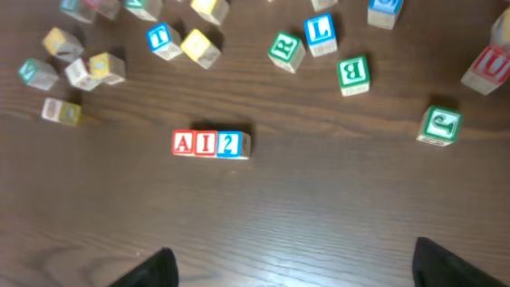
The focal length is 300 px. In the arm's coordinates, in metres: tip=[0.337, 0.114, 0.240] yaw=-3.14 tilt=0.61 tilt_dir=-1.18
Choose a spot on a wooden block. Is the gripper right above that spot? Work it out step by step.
Wooden block: pixel (286, 53)
Spot straight below the gripper: (343, 220)
Error right in the picture ≈ -0.056 m
Error up in the picture ≈ 0.184 m
Picture right, in the arm's axes = (cos(yaw), sin(yaw)) = (cos(-3.14), sin(-3.14)) = (-1.000, -0.002)
Picture up, in the arm's axes = (-sin(yaw), cos(yaw)) = (0.002, -1.000)
Move = error right × picture right + error up × picture up = -0.056 × (-1.000, -0.002) + 0.184 × (0.002, -1.000) = (0.056, -0.184) m
New position = tip + move = (0.337, 0.114) + (0.056, -0.184) = (0.393, -0.070) m
Distance to move = √(0.056² + (-0.184)²) = 0.192 m
Lined up (within 0.02 m)? 0.192 ≥ 0.02, so no
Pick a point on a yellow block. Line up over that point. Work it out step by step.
Yellow block: pixel (196, 44)
Spot straight below the gripper: (343, 220)
Error right in the picture ≈ -0.170 m
Error up in the picture ≈ 0.209 m
Picture right, in the arm's axes = (cos(yaw), sin(yaw)) = (cos(-3.14), sin(-3.14)) = (-1.000, -0.002)
Picture up, in the arm's axes = (-sin(yaw), cos(yaw)) = (0.002, -1.000)
Move = error right × picture right + error up × picture up = -0.170 × (-1.000, -0.002) + 0.209 × (0.002, -1.000) = (0.170, -0.209) m
New position = tip + move = (0.337, 0.114) + (0.170, -0.209) = (0.507, -0.095) m
Distance to move = √(0.170² + (-0.209)²) = 0.269 m
Already lined up (within 0.02 m)? 0.269 ≥ 0.02, so no
